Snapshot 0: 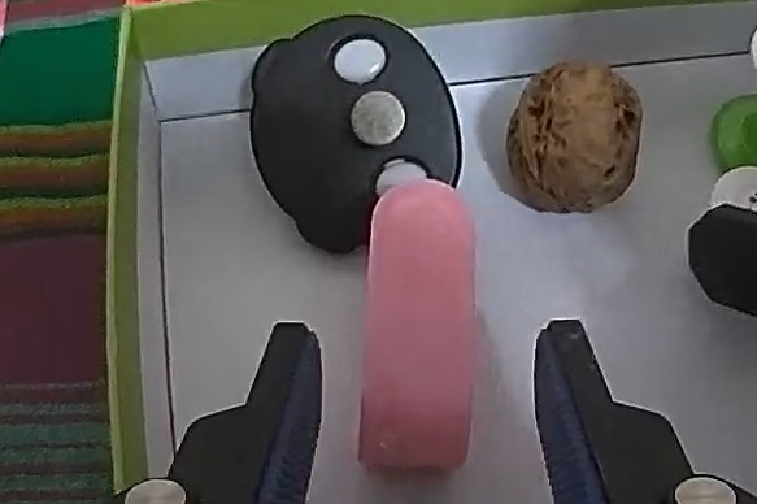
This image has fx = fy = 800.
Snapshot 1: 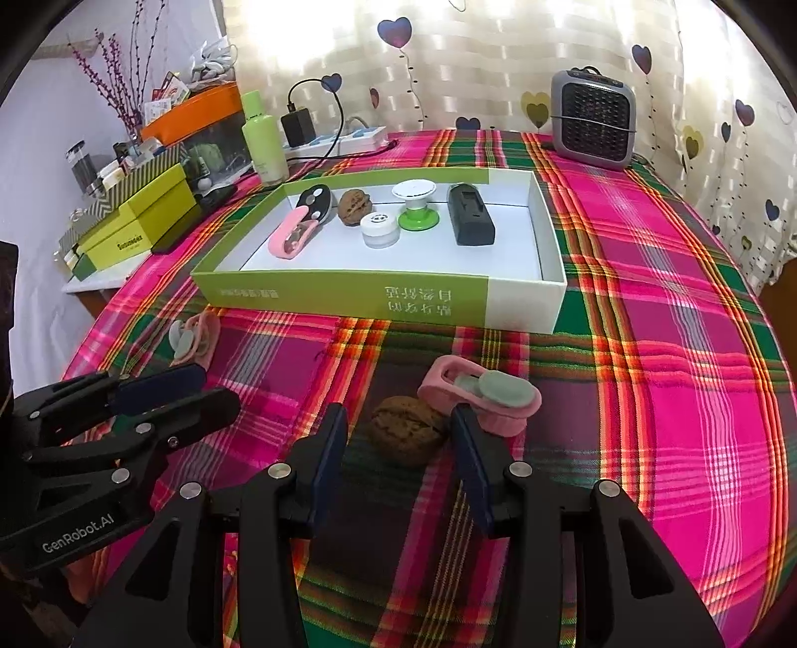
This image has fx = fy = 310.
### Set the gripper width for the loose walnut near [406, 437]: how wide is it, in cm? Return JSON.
{"answer_cm": 2.9}

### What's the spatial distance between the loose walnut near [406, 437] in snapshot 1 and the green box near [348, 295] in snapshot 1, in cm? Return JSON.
{"answer_cm": 8.6}

